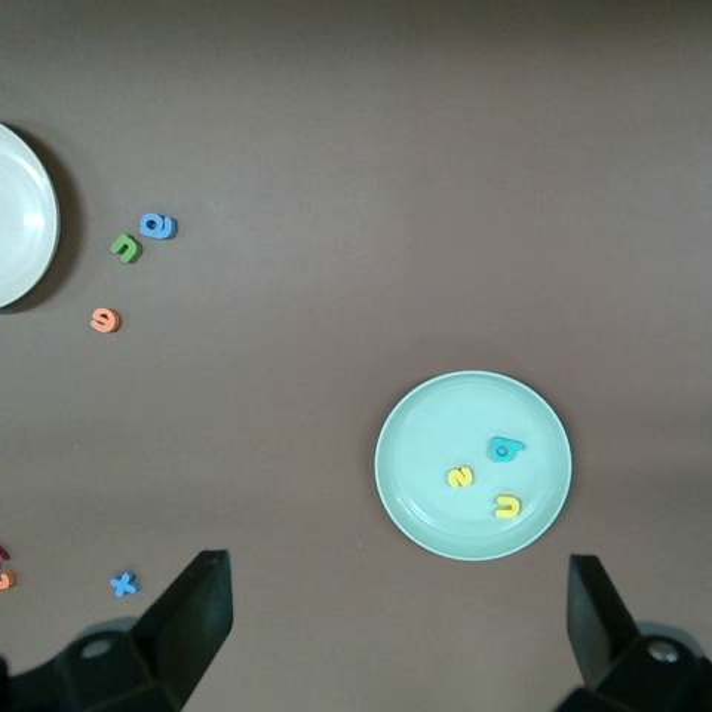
Looking at the blue plate, how wide is it?
1. 7.8in
2. 15.0in
1
